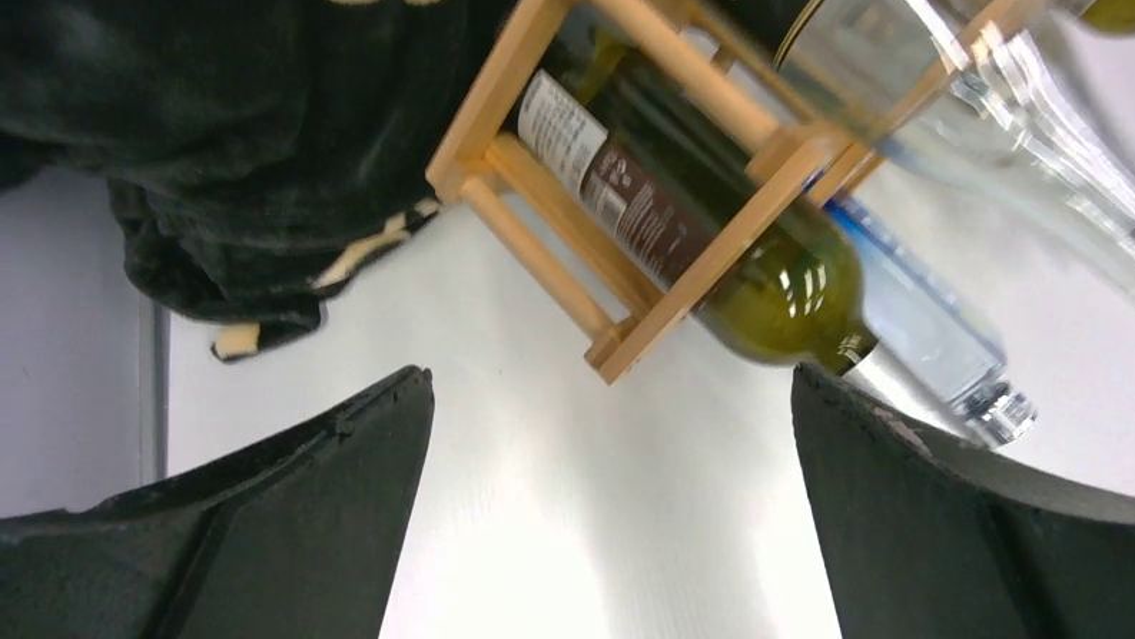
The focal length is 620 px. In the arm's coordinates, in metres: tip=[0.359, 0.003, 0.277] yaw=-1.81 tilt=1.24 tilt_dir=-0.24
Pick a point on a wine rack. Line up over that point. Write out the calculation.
Wine rack: pixel (483, 165)
Where the gripper would land: (607, 468)
Error right in the picture: about -0.058 m
Error up in the picture: about 0.122 m
Picture right, in the arm's axes = (cos(yaw), sin(yaw)) = (cos(-1.81), sin(-1.81)) = (-0.237, -0.972)
Picture up, in the arm's axes = (-sin(yaw), cos(yaw)) = (0.972, -0.237)
Move = error right * picture right + error up * picture up = -0.058 * (-0.237, -0.972) + 0.122 * (0.972, -0.237) = (0.132, 0.027) m
Goal = tip + move = (0.359, 0.003) + (0.132, 0.027) = (0.491, 0.030) m
Length of the move = sqrt(0.132^2 + 0.027^2) = 0.135 m
Lined up to begin with (within 0.02 m)? 0.135 >= 0.02, so no
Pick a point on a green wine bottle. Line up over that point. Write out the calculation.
Green wine bottle: pixel (621, 138)
Where the gripper would land: (607, 468)
Error right in the picture: about 0.006 m
Error up in the picture: about 0.123 m
Picture right, in the arm's axes = (cos(yaw), sin(yaw)) = (cos(-1.81), sin(-1.81)) = (-0.237, -0.972)
Picture up, in the arm's axes = (-sin(yaw), cos(yaw)) = (0.972, -0.237)
Move = error right * picture right + error up * picture up = 0.006 * (-0.237, -0.972) + 0.123 * (0.972, -0.237) = (0.118, -0.035) m
Goal = tip + move = (0.359, 0.003) + (0.118, -0.035) = (0.477, -0.032) m
Length of the move = sqrt(0.118^2 + (-0.035)^2) = 0.123 m
Lined up to begin with (within 0.02 m)? 0.123 >= 0.02, so no
